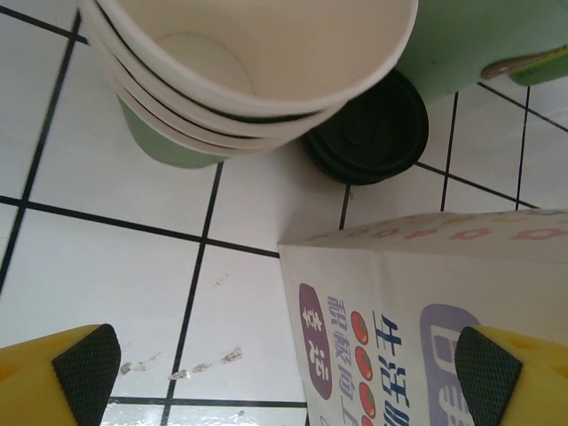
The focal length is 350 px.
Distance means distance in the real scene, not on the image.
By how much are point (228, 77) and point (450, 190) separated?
0.748 ft

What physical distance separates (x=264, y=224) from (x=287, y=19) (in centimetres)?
13.1

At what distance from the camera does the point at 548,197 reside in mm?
371

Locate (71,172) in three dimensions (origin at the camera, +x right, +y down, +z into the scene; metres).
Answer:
(-0.120, -0.024, 0.198)

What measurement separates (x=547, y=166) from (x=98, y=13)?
0.440 m

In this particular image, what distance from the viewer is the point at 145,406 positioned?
20.7 centimetres

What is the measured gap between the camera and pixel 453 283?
109 millimetres

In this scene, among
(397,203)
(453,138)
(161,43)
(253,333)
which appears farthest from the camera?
(453,138)

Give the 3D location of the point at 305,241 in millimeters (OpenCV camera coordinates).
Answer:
(15, 17, 224)

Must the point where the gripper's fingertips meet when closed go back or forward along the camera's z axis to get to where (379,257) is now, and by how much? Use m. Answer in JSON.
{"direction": "forward", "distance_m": 0.047}

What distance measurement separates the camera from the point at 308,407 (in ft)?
0.811

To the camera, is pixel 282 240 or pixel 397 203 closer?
pixel 282 240

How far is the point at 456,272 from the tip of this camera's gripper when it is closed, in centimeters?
5.6

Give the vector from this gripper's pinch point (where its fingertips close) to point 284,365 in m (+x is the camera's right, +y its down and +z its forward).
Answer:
(0.000, 0.070, 0.150)

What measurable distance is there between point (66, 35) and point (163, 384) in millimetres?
213

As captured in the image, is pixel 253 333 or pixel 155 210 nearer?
pixel 155 210

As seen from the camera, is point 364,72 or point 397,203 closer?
point 364,72

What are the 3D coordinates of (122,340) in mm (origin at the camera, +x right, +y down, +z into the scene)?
(-94, 73, 204)

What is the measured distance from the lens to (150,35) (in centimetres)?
15.8

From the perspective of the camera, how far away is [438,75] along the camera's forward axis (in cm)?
23.7

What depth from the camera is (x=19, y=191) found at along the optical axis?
18.7cm

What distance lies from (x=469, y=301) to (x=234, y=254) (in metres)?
0.156

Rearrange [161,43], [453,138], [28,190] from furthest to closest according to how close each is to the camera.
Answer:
1. [453,138]
2. [28,190]
3. [161,43]

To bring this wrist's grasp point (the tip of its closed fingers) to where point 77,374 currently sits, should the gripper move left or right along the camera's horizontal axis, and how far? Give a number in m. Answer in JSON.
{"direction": "left", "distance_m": 0.047}

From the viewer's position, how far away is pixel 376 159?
250 millimetres

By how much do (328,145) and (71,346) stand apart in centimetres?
19.0

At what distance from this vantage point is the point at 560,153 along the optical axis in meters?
0.384
